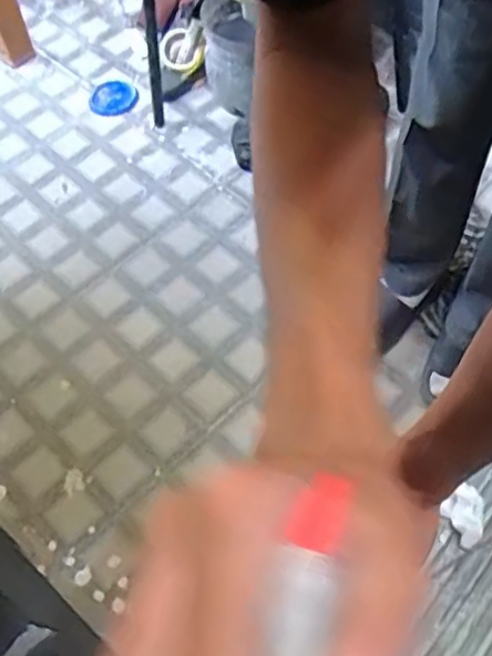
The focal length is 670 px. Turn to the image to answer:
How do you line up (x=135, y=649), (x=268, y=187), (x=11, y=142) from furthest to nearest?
(x=11, y=142)
(x=268, y=187)
(x=135, y=649)

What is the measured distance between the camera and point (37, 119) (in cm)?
162.6

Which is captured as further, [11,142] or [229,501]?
[11,142]

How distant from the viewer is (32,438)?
115.2 centimetres

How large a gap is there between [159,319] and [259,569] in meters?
1.124

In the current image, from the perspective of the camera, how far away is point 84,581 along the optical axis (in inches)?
39.66

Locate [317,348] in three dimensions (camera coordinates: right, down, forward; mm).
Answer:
(29, 8, 274)

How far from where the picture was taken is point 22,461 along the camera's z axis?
113.1 centimetres

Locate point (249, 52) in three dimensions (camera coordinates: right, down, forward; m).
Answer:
(0.008, -0.579, 1.424)

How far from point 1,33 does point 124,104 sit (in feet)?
1.151

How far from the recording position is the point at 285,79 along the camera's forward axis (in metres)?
0.352

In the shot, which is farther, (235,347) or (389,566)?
(235,347)

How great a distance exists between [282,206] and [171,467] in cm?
82.6

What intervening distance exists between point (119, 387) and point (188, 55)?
0.825 metres

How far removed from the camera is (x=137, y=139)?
1527 mm

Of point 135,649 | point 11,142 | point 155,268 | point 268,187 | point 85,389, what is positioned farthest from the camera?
point 11,142

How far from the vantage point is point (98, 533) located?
1.044m

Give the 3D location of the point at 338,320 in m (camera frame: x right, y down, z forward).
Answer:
(0.039, -0.003, 0.282)

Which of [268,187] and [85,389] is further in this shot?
[85,389]

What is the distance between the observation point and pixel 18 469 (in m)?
1.121

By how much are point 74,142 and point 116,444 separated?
764 mm

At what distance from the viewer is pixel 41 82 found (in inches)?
66.44

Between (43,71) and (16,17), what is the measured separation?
14.0cm
